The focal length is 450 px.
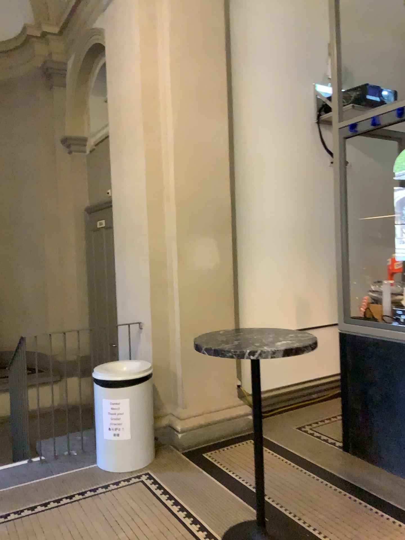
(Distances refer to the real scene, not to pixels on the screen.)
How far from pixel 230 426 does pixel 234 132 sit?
2.68 m

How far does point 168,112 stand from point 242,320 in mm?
2037

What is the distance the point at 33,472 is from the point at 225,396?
64.0 inches

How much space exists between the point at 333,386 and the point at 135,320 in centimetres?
225

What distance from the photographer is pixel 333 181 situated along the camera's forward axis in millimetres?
4695

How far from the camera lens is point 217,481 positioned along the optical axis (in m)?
3.06

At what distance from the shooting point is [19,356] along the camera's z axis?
3.72 meters

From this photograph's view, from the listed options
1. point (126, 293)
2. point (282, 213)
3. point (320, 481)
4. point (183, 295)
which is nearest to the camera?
point (320, 481)

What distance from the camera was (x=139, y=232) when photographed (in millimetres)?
3854

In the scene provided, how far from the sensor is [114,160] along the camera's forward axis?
4.38 meters

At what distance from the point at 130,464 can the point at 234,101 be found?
3.30 m

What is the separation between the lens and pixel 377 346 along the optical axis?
124 inches

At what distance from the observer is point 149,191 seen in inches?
150

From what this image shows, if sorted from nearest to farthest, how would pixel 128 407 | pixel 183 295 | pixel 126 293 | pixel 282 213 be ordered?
1. pixel 128 407
2. pixel 183 295
3. pixel 126 293
4. pixel 282 213

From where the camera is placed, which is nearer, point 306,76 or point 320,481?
point 320,481

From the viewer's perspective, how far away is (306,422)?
4109 millimetres

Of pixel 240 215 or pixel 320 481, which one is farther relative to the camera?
pixel 240 215

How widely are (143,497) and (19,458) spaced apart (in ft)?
4.44

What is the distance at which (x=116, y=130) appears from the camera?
4.32m

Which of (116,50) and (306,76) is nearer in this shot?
(116,50)

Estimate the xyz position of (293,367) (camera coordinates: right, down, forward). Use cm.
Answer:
(93, 105, 459)

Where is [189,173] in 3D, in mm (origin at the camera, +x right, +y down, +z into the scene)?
(-98, -759, 3754)

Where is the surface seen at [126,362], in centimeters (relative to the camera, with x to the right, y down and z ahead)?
(-59, 77, 353)
